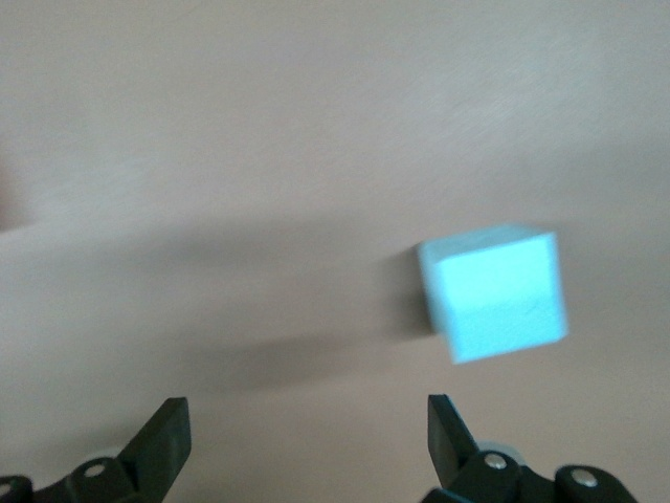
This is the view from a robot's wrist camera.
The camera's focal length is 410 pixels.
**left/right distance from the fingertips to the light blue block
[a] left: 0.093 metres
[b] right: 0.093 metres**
[b] right: 0.093 metres

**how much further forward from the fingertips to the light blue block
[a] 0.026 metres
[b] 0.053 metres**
[b] 0.053 metres

